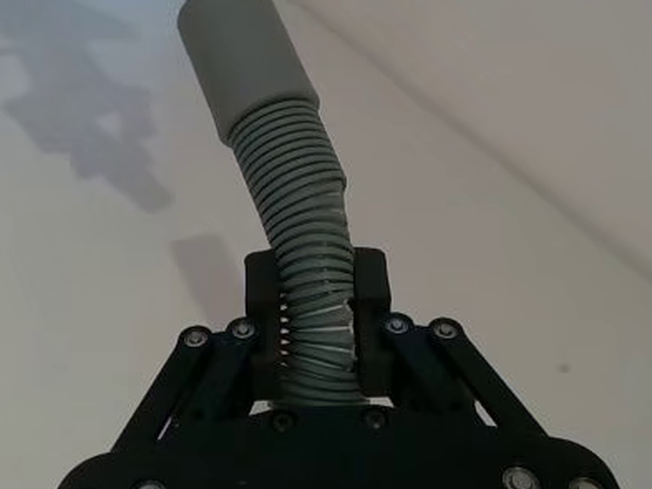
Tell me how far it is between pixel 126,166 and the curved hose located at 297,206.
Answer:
27.5 cm.
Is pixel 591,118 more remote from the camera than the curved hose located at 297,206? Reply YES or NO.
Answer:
YES.
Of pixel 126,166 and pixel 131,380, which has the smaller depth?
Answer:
Pixel 131,380.
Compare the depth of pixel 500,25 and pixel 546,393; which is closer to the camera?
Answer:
Pixel 546,393.
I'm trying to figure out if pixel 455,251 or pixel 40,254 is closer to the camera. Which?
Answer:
Pixel 40,254.
